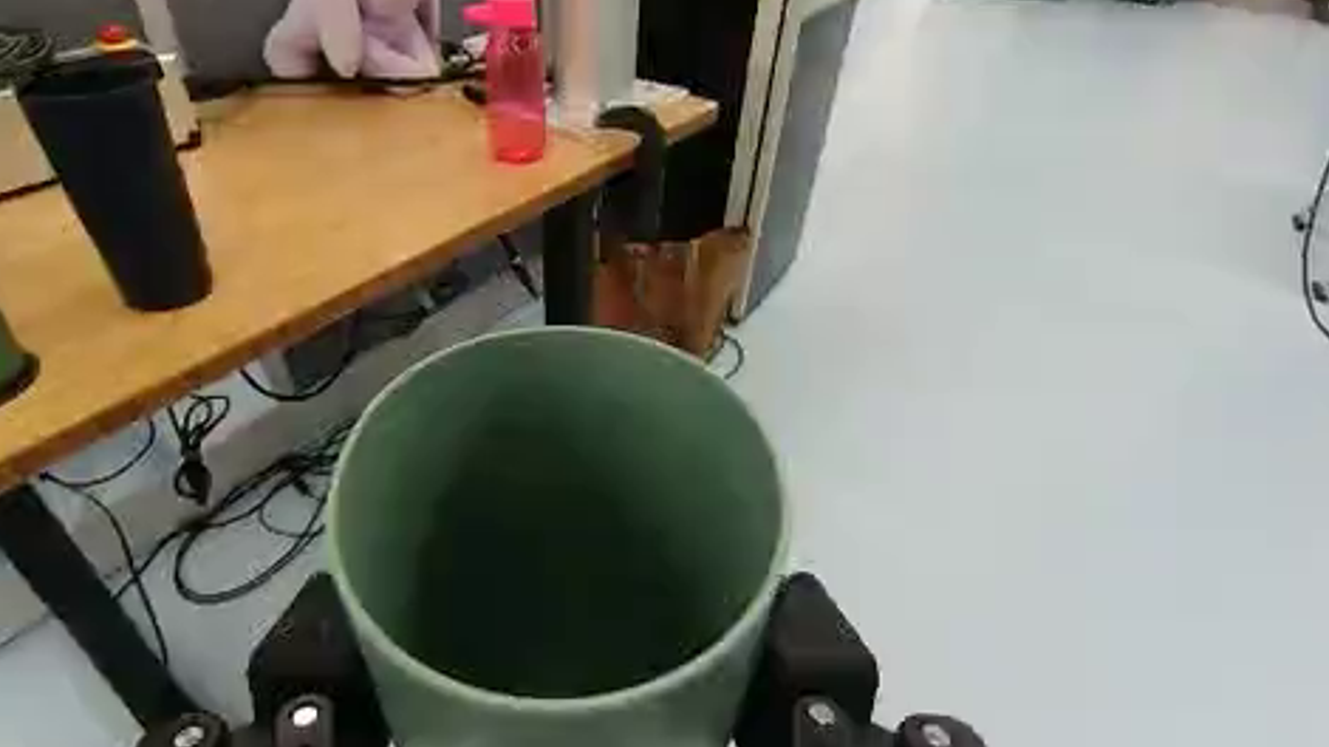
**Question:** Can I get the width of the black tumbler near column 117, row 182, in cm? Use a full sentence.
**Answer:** A gripper closing on the black tumbler near column 117, row 182 needs an opening of about 8.2 centimeters.

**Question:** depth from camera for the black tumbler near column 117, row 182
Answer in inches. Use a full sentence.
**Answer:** From where the picture was taken, the black tumbler near column 117, row 182 is about 18.9 inches away.

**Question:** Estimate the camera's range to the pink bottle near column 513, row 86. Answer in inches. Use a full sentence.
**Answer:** The pink bottle near column 513, row 86 has a depth from the camera of 29.5 inches.

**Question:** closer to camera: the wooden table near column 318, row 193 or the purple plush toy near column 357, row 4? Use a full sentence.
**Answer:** In the comparison between the wooden table near column 318, row 193 and the purple plush toy near column 357, row 4, the closer to the camera is the wooden table.

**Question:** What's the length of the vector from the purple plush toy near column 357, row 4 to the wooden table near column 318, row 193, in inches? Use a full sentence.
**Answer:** In the real scene, the purple plush toy near column 357, row 4 and the wooden table near column 318, row 193 are separated by 14.9 inches, point to point.

